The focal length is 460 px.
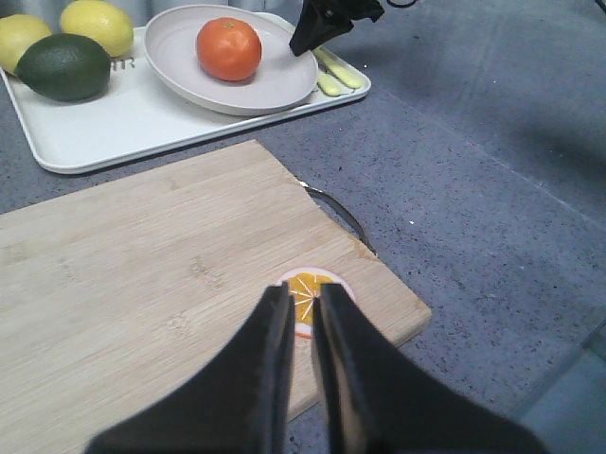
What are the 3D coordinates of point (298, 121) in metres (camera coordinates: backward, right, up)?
(-0.516, -0.006, 0.094)

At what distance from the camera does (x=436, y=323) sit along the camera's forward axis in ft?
1.095

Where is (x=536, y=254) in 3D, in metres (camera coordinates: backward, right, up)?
(-0.394, 0.196, -0.041)

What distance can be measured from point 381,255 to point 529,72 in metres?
0.454

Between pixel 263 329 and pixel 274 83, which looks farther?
pixel 274 83

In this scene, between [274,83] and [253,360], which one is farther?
[274,83]

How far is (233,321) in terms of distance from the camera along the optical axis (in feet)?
0.988

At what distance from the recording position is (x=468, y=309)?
0.345 m

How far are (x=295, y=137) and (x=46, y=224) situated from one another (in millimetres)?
248

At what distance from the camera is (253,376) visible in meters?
0.076

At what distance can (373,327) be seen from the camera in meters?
0.095

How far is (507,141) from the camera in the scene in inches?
20.64

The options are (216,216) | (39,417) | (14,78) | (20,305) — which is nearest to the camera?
(39,417)

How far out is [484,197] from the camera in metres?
0.447

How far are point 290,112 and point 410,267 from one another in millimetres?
227

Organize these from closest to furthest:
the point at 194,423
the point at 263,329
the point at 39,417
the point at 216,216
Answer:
1. the point at 194,423
2. the point at 263,329
3. the point at 39,417
4. the point at 216,216

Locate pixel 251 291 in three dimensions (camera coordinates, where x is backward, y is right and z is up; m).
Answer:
(-0.320, -0.036, -0.059)

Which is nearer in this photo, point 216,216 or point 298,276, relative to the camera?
point 298,276

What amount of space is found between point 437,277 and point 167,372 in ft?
0.692

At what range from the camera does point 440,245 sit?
392mm

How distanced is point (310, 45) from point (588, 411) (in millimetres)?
457

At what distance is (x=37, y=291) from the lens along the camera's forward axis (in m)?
0.304

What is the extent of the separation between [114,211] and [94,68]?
0.188 m
